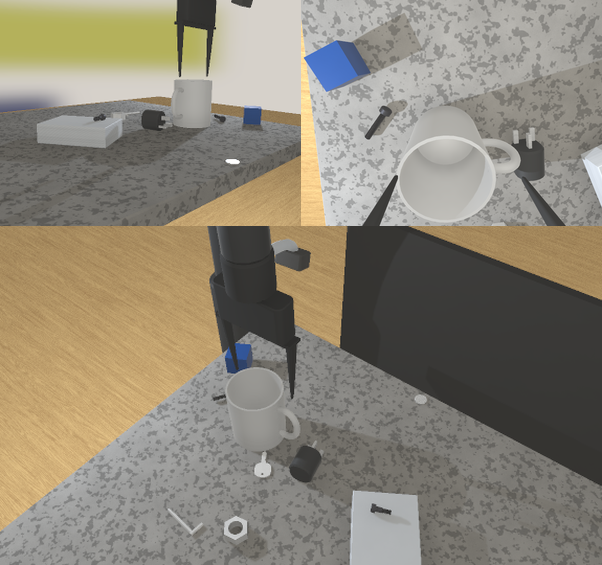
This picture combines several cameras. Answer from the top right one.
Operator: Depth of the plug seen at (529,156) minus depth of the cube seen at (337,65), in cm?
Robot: Around 3.5cm
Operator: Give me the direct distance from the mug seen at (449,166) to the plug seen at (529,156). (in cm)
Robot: Around 10.6cm
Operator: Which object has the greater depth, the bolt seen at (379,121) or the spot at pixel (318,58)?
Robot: The bolt seen at (379,121)
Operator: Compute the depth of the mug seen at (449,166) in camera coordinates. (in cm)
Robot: Around 27.9cm
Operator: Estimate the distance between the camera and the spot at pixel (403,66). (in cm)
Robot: Around 25.0cm
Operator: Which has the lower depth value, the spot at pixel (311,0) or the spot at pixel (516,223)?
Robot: The spot at pixel (311,0)
